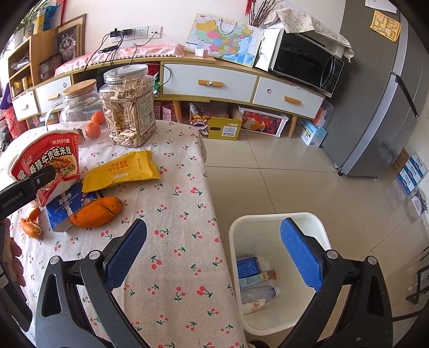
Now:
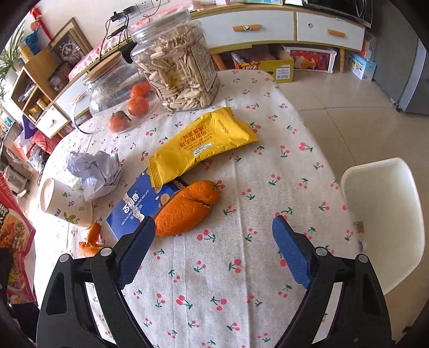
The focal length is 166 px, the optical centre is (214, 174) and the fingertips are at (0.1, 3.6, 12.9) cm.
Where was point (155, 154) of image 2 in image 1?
[91, 171]
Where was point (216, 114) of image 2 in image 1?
[138, 154]
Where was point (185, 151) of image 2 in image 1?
[110, 174]
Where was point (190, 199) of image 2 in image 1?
[102, 205]
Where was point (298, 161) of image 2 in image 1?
[185, 200]
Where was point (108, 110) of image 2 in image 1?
[72, 123]
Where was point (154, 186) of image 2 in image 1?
[83, 191]
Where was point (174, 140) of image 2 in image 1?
[106, 165]
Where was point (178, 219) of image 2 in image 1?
[91, 216]
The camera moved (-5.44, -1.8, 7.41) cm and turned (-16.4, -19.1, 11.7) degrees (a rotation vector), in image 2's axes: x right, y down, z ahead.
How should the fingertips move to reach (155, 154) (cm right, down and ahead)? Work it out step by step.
Same point in image 1: (91, 171)
Lens distortion: too large to triangulate
Depth by eye ≈ 19.9 cm
Right of the camera ≈ -7.4 cm
Down from the camera ≈ -2.5 cm
Offset = (right, down, depth) - fingertips = (-7.4, -2.5, 19.9) - (0.1, 3.6, 12.9) = (-7.5, -6.1, 7.0) cm
Between the fingers? no
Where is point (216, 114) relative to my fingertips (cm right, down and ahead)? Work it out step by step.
Same point in image 1: (138, 154)
Lens distortion: too large to triangulate
Depth by eye ≈ 20.0 cm
Right of the camera ≈ 0.2 cm
Down from the camera ≈ -7.6 cm
Offset = (right, down, depth) - fingertips = (0.2, -7.6, 20.0) - (0.1, 3.6, 12.9) = (0.1, -11.2, 7.1) cm
Between the fingers? no
